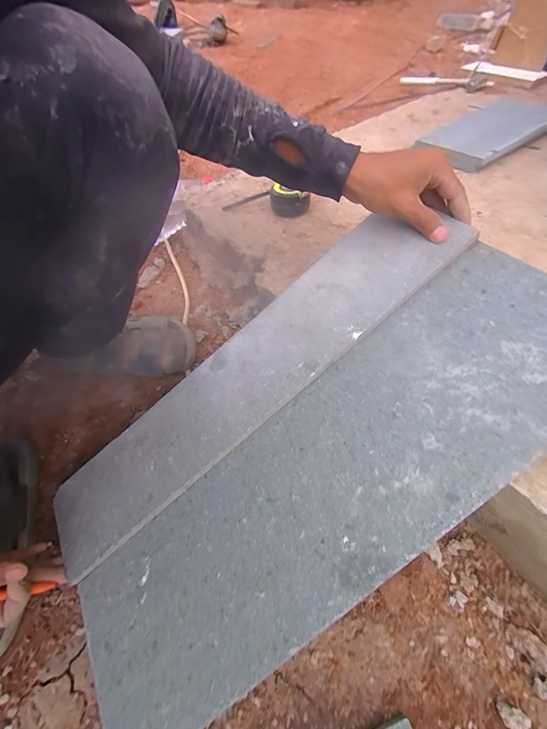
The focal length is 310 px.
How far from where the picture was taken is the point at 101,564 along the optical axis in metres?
0.357

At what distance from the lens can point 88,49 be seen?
18.3 centimetres

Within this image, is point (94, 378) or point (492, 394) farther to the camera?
point (94, 378)

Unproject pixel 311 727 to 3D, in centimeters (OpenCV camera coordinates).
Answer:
(3.5, 34.3, 29.2)

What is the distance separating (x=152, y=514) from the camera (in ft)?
1.134

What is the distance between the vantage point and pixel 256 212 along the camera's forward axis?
58.2 cm

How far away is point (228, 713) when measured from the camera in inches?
11.76

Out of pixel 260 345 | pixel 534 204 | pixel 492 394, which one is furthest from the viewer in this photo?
pixel 534 204

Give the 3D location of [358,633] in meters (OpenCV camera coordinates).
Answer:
(0.088, 0.278, 0.319)

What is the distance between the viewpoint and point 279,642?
26.3 cm

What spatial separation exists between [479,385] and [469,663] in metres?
0.267

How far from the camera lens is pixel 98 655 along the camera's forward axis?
316mm

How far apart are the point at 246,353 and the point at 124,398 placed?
0.264 m

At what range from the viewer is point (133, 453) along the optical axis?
0.387 m

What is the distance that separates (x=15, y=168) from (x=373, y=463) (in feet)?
1.160

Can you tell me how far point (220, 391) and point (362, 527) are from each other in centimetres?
20.6

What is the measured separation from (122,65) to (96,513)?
1.415 feet

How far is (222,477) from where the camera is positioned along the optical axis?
34.2cm

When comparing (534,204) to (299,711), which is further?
(534,204)

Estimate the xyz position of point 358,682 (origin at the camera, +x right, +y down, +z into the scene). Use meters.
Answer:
(0.084, 0.312, 0.303)

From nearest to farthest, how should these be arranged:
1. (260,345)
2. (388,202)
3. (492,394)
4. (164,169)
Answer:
(164,169) → (492,394) → (388,202) → (260,345)

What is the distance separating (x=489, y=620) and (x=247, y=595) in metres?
0.251
